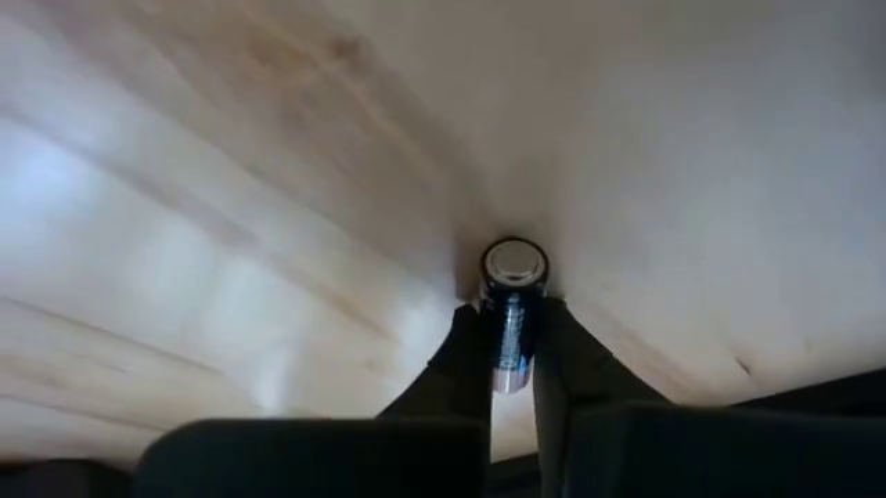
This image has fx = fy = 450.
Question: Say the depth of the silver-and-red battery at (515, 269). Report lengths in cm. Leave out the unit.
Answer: 8.4

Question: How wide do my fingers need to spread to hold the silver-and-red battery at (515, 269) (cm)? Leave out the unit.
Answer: 1.1

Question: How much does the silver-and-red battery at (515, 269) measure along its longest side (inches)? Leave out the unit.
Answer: 1.1

